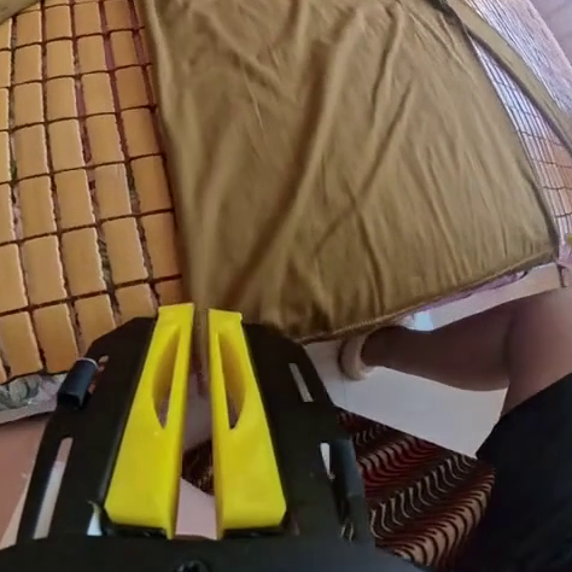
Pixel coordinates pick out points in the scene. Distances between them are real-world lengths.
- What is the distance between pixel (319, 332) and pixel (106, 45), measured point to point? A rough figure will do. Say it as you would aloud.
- Nine inches
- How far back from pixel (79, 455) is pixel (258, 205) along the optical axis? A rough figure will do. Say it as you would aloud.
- Five inches
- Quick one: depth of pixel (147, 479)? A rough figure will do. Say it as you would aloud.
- Two inches
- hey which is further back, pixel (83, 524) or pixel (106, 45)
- Pixel (106, 45)
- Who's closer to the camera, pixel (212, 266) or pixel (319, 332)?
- Pixel (212, 266)
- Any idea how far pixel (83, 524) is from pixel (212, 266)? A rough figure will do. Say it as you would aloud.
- Six inches
